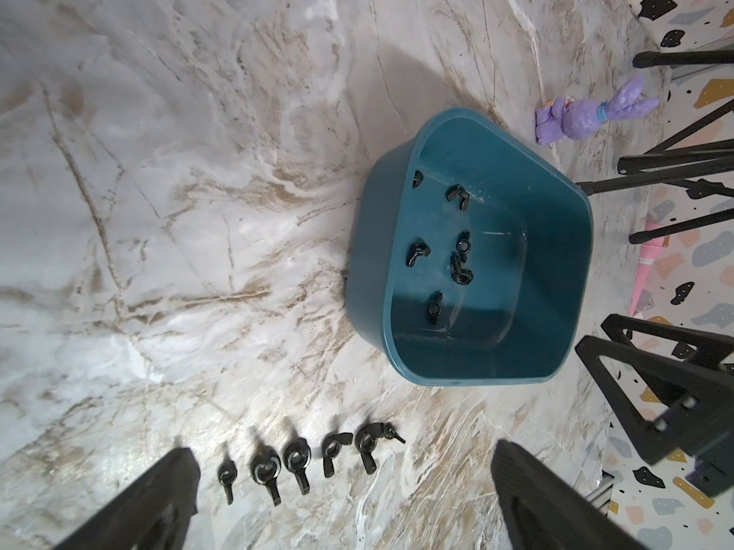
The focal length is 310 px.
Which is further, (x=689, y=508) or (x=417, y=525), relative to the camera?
(x=689, y=508)

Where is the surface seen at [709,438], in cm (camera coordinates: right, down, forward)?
(18.7, 8.4, 18.0)

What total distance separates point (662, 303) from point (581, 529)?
0.723 metres

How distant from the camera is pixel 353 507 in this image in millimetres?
257

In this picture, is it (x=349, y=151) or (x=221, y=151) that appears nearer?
(x=221, y=151)

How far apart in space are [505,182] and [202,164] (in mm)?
238

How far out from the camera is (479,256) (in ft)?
1.032

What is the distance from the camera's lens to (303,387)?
0.219m

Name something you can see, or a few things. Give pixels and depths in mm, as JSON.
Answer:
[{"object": "purple toy", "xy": [578, 119], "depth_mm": 316}]

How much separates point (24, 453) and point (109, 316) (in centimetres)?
7.1

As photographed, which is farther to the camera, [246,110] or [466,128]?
[466,128]

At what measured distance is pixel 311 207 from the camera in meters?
0.210

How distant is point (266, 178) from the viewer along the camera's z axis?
7.53 inches

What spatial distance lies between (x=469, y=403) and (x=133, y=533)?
0.326 meters

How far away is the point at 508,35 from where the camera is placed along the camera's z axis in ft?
1.021

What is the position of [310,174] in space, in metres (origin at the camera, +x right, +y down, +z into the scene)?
(-0.039, -0.063, 0.208)

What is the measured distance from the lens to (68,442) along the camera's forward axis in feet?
0.473

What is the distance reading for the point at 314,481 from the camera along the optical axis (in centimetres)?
23.3
